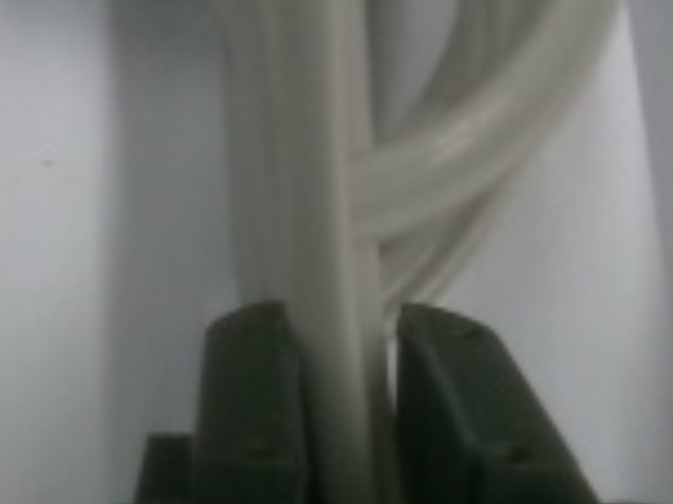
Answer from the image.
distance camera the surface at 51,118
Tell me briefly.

Roughly 13.1 cm.

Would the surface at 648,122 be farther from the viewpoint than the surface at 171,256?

Yes.

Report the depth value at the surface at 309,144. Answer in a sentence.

I'd say 10.2 cm.

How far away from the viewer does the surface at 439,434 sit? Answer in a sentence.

It's about 8.4 cm away.

